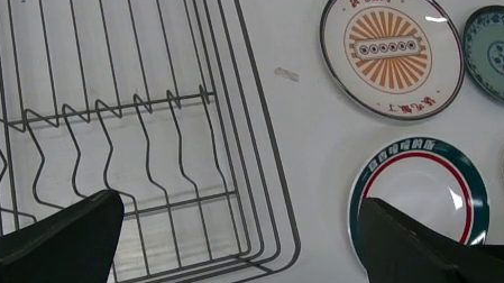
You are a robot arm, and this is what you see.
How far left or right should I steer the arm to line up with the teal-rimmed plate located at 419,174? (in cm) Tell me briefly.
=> Roughly 20.1 cm to the right.
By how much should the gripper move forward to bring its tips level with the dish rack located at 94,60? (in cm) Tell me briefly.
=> Roughly 29.7 cm ahead of the tips.
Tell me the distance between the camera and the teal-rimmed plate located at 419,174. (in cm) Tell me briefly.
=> The teal-rimmed plate located at 419,174 sits about 52.9 cm away.
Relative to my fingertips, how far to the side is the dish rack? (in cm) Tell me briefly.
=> My estimate is 17.1 cm to the left.
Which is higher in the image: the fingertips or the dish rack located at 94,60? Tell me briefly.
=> The dish rack located at 94,60 is higher in the image.
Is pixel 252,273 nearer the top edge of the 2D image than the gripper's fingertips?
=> No.
